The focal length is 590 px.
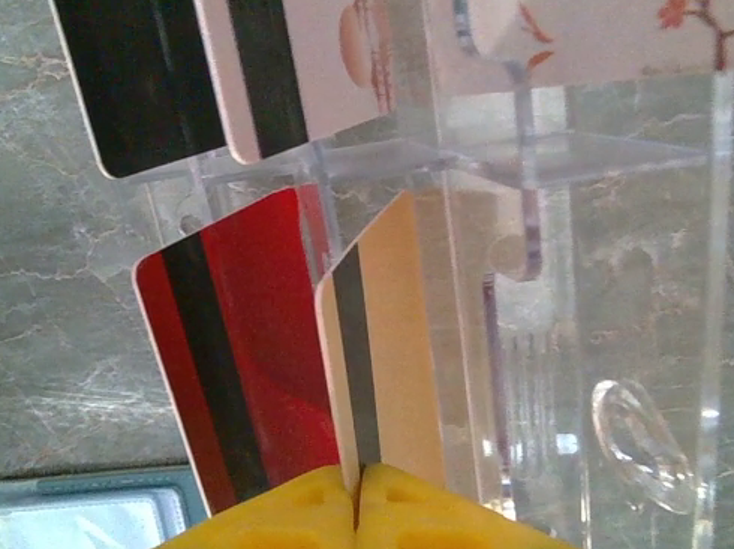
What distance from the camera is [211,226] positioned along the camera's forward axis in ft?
0.365

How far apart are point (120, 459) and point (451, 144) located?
145 mm

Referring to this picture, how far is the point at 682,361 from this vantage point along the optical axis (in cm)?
18.5

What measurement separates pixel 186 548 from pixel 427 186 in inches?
4.51

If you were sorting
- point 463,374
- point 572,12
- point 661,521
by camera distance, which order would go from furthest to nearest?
point 661,521, point 463,374, point 572,12

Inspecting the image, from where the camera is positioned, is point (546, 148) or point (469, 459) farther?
point (469, 459)

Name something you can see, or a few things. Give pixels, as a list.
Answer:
- peach card (406, 353)

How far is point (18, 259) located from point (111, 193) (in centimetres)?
3.5

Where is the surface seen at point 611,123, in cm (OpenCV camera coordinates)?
(6.7, -4.1, 16.0)

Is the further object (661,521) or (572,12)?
(661,521)

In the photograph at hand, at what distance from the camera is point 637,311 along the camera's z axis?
179mm

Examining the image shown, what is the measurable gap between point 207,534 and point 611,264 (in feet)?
0.468

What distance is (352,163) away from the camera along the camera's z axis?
0.516 feet

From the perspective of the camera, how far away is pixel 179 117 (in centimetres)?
9.5

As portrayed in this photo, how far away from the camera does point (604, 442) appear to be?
0.634ft

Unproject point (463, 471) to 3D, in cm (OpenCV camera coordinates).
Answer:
(3.1, 6.3, 18.6)

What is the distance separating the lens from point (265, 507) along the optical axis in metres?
0.075

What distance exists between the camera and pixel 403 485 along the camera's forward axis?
8.2cm
